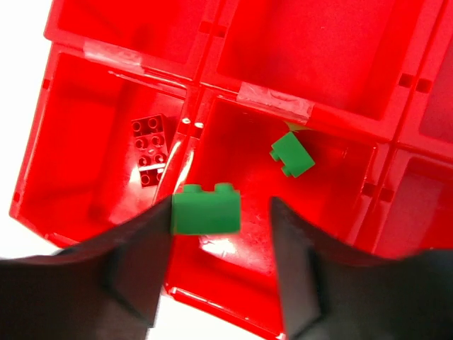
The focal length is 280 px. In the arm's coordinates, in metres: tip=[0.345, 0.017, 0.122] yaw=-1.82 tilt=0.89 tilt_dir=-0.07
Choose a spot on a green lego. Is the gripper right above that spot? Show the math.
Green lego: pixel (207, 208)
Going straight down, the gripper lands at: (222, 203)
Offset right in the picture ≈ -0.001 m
Offset up in the picture ≈ 0.000 m
Picture right, in the arm's axes = (cos(yaw), sin(yaw)) = (cos(-1.82), sin(-1.82)) = (-0.247, -0.969)
Picture up, in the arm's axes = (-sin(yaw), cos(yaw)) = (0.969, -0.247)
Move = offset right × picture right + offset up × picture up = -0.001 × (-0.247, -0.969) + 0.000 × (0.969, -0.247) = (0.000, 0.001) m
New position = tip + move = (0.345, 0.017) + (0.000, 0.001) = (0.345, 0.018) m
Length of the move = √(0.000² + 0.001²) = 0.001 m
Lined up (within 0.02 m)? 0.001 < 0.02, so yes
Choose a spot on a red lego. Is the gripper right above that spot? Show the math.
Red lego: pixel (150, 149)
Going straight down, the gripper lands at: (222, 203)
Offset right in the picture ≈ -0.086 m
Offset up in the picture ≈ 0.035 m
Picture right, in the arm's axes = (cos(yaw), sin(yaw)) = (cos(-1.82), sin(-1.82)) = (-0.247, -0.969)
Picture up, in the arm's axes = (-sin(yaw), cos(yaw)) = (0.969, -0.247)
Move = offset right × picture right + offset up × picture up = -0.086 × (-0.247, -0.969) + 0.035 × (0.969, -0.247) = (0.055, 0.075) m
New position = tip + move = (0.345, 0.017) + (0.055, 0.075) = (0.400, 0.092) m
Length of the move = √(0.055² + 0.075²) = 0.093 m
Lined up (within 0.02 m)? 0.093 ≥ 0.02, so no
